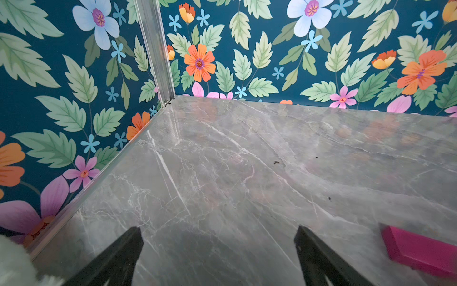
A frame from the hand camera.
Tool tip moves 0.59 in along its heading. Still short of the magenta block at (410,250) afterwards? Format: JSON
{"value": true}
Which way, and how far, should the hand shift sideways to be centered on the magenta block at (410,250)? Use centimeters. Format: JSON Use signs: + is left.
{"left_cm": -18.1}
